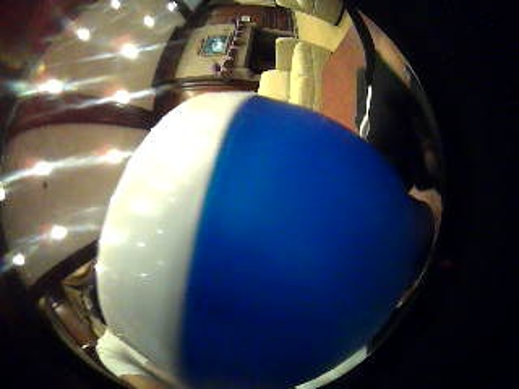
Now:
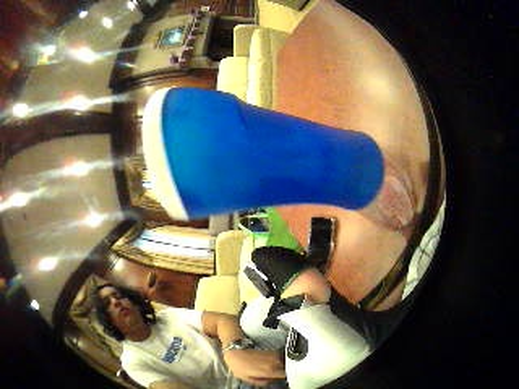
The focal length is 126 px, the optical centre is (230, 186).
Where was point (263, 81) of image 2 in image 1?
[305, 98]
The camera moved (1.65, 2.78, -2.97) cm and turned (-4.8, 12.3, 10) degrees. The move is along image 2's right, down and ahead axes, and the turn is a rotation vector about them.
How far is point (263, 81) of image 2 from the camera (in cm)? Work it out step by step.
Same point in image 1: (305, 98)
Lens distortion: too large to triangulate
Depth by eye ≈ 89.4 cm
